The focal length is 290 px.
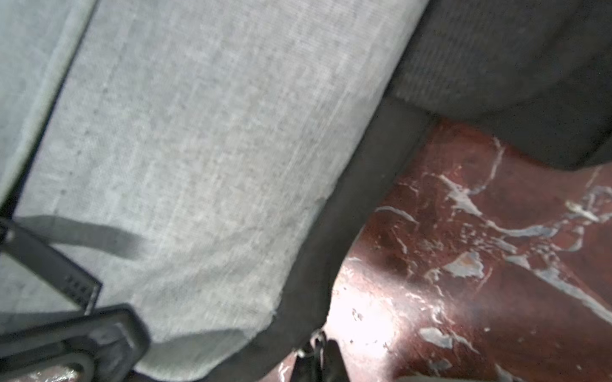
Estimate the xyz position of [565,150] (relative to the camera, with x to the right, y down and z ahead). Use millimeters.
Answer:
(87, -13, 91)

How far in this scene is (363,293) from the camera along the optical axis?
0.420 ft

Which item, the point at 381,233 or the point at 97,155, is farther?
the point at 381,233

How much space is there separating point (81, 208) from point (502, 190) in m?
0.138

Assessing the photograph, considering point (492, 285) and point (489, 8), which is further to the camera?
point (492, 285)

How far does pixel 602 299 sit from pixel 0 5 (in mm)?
207

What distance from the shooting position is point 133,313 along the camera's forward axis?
0.296 feet

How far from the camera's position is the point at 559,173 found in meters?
0.095

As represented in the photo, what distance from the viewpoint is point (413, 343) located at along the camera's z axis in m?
0.122

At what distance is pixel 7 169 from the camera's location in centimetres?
8.7

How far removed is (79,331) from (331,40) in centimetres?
10.1

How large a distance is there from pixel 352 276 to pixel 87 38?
12.0cm

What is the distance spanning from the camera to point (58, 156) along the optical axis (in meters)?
0.084

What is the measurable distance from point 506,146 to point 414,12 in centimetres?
6.1

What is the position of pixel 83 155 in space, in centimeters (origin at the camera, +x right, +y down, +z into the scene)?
(-6.2, -0.9, 8.3)

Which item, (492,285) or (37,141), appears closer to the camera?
(37,141)

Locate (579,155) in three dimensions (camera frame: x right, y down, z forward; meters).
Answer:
(0.091, -0.011, 0.091)

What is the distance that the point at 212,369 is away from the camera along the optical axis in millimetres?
93

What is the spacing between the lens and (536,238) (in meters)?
0.100

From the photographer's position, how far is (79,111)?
0.269 feet

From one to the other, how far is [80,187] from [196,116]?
1.55 inches
